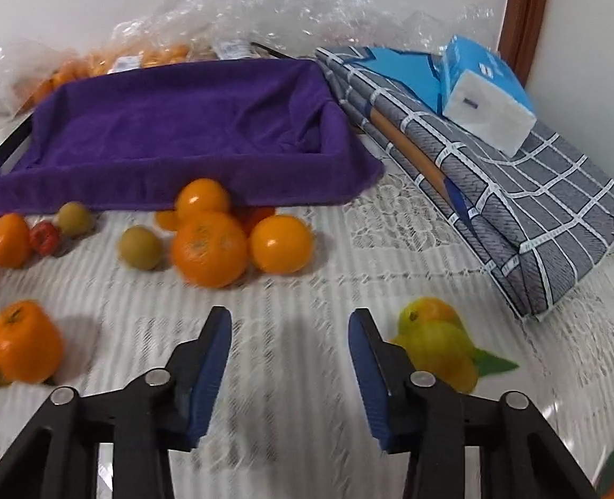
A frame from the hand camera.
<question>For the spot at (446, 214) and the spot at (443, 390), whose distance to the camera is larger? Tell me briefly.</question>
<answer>I think the spot at (446, 214).</answer>
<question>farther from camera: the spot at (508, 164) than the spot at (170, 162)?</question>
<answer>Yep</answer>
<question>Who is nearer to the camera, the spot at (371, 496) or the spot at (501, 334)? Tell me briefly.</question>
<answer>It looks like the spot at (371, 496) is nearer.</answer>
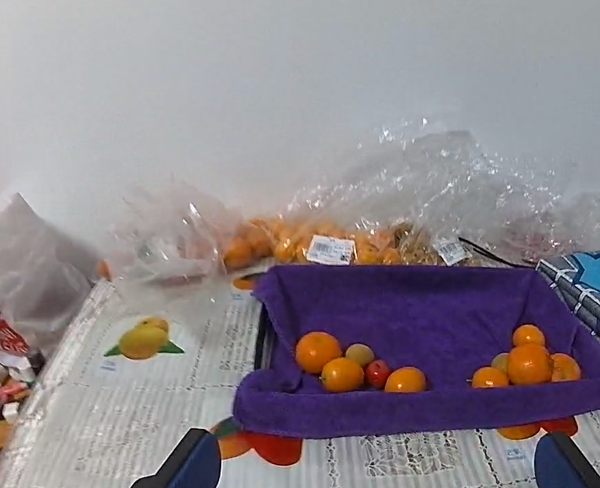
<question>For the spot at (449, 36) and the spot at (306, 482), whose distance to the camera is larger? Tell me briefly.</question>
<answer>I think the spot at (449, 36).</answer>
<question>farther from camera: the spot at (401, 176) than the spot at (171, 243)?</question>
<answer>Yep</answer>
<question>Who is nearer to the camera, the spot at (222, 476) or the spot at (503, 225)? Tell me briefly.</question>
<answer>It looks like the spot at (222, 476) is nearer.</answer>
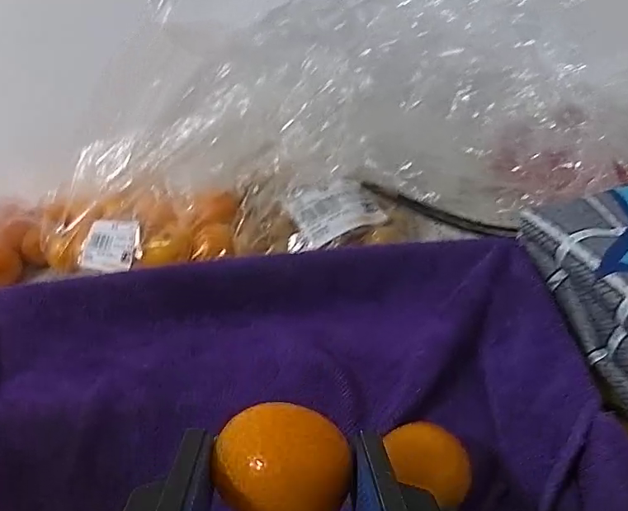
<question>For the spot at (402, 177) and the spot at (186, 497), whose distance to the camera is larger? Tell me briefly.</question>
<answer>I think the spot at (402, 177).</answer>
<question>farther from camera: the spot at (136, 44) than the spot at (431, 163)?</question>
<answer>Yep</answer>
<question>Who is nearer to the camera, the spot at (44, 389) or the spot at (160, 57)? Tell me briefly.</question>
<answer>It looks like the spot at (44, 389) is nearer.</answer>
